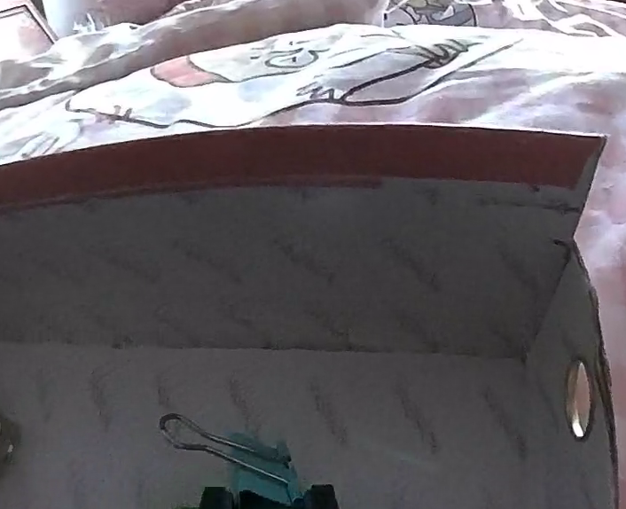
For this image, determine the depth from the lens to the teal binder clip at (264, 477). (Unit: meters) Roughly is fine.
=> 0.12
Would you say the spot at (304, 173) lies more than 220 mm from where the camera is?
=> nope
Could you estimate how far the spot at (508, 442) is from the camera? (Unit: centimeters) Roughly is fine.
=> 14
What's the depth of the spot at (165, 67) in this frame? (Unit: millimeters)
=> 351
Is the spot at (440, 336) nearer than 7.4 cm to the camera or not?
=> nope
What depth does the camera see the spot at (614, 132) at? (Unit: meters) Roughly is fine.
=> 0.20
